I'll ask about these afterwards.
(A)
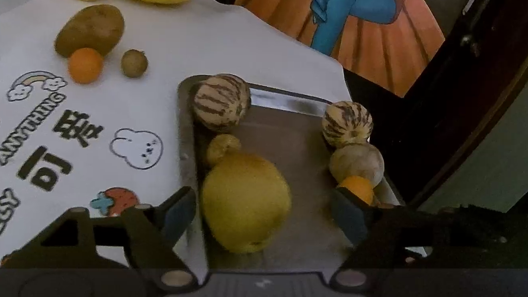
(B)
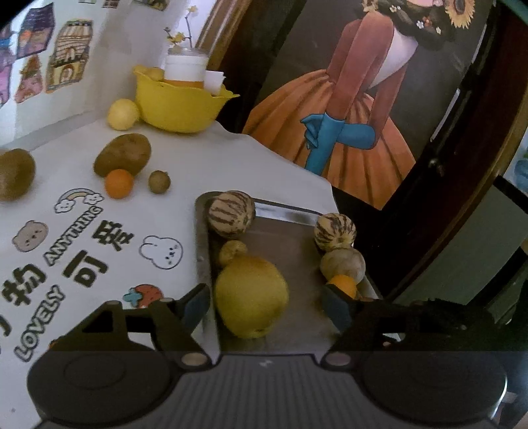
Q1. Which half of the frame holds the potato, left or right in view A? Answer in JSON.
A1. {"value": "left"}

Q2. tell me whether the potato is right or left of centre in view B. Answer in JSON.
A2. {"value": "left"}

